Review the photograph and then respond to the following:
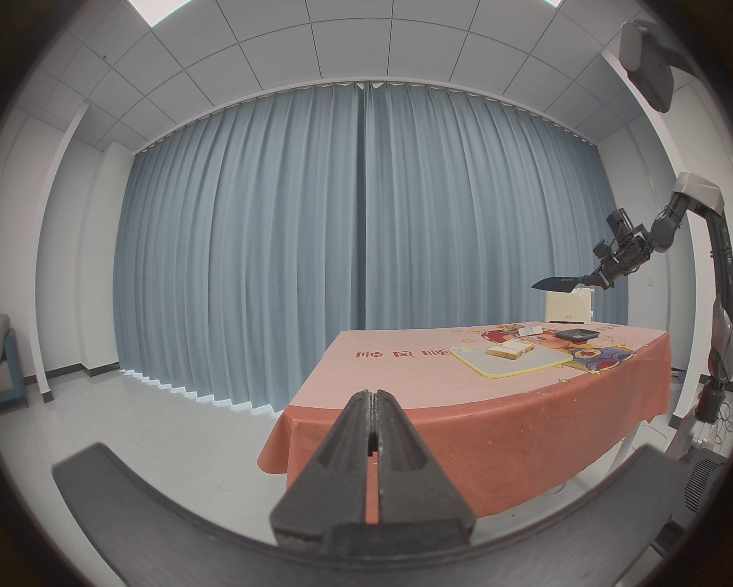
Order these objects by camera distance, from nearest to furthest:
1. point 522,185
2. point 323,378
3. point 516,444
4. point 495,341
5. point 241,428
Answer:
point 516,444
point 323,378
point 495,341
point 241,428
point 522,185

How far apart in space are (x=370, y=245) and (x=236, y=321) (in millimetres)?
1127

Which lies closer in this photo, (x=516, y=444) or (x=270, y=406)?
(x=516, y=444)

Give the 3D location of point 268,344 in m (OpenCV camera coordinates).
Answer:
(-0.682, 0.358, 1.308)

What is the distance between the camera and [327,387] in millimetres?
309

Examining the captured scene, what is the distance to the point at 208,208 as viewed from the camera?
4.286 ft

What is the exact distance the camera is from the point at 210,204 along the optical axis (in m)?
1.30

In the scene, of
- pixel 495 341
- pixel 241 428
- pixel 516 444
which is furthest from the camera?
pixel 241 428

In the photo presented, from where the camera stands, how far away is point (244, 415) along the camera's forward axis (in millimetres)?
1210

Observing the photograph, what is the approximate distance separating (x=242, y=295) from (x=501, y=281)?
189.8 cm

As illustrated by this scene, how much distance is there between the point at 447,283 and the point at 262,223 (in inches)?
55.21

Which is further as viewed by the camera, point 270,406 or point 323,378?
point 270,406

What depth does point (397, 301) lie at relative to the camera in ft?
4.20

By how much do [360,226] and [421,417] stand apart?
1238 mm

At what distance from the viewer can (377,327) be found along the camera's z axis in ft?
4.22

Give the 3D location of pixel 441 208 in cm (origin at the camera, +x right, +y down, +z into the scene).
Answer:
(55.4, -61.1, 130.3)

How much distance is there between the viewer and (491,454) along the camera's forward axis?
194 mm

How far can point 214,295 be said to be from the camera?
4.361 ft

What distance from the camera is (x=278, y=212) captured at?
1299 mm

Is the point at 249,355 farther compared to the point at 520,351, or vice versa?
the point at 249,355

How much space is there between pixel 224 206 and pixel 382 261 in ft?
4.38

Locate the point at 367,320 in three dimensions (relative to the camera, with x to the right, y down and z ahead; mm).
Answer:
(16, 167, 1255)

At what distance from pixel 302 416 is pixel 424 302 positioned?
46.92 inches
